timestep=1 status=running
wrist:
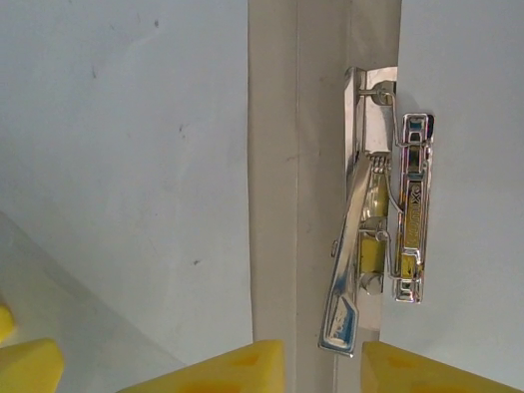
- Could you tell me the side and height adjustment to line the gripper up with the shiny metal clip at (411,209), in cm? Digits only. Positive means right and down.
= (3.3, -1.0)
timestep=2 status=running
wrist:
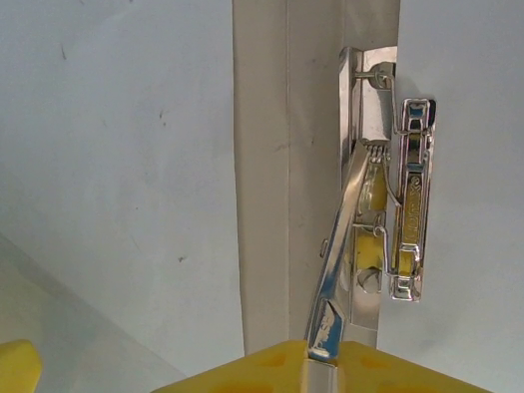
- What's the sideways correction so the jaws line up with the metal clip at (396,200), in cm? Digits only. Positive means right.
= 2.5
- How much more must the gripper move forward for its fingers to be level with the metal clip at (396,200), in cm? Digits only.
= 5.6
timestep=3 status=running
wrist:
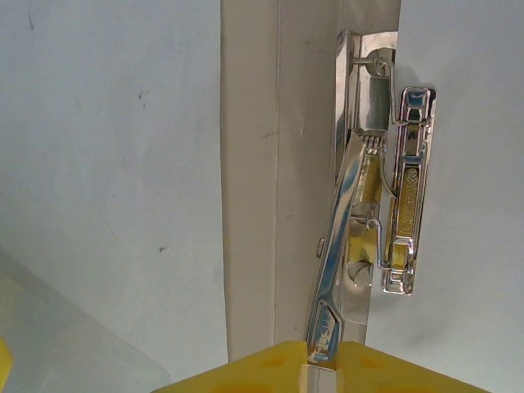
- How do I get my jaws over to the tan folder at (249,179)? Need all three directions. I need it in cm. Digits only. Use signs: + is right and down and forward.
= (-2.6, -2.2, 6.3)
